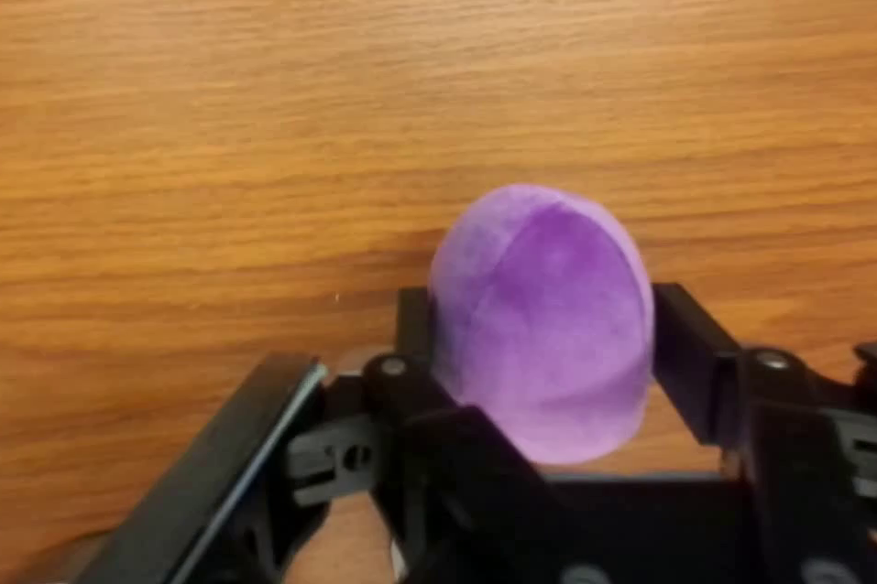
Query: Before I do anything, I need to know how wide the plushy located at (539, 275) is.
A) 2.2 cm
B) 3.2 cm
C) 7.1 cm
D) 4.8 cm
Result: D) 4.8 cm
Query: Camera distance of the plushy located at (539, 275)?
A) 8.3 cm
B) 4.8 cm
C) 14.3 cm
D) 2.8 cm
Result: C) 14.3 cm
